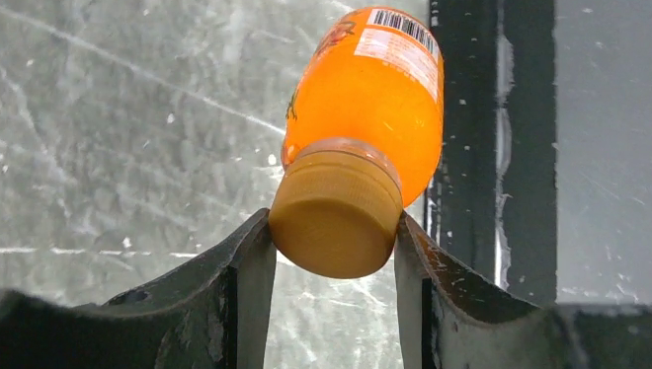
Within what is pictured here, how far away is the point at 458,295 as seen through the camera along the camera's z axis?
7.7 cm

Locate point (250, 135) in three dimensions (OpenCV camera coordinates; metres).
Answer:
(-0.065, -0.043, 0.377)

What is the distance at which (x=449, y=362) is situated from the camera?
0.068 metres

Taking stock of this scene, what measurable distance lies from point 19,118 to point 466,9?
40.4cm

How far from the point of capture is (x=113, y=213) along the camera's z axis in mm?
378

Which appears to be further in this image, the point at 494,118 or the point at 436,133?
the point at 494,118

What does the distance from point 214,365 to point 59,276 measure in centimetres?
36.2

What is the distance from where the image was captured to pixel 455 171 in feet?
1.217

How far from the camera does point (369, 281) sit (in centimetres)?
37.3

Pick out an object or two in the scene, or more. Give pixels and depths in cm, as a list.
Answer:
- table [87, 78]: 38.0 cm

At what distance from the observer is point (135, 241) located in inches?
14.85

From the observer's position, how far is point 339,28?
6.87 inches

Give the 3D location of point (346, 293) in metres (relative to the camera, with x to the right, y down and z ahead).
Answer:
(0.019, 0.094, 0.373)

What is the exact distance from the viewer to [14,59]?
0.382 m

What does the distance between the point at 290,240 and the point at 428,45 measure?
101mm

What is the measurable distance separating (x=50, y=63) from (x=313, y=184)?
1.199 feet

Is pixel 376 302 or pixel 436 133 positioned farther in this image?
pixel 376 302

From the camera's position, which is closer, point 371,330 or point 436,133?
point 436,133
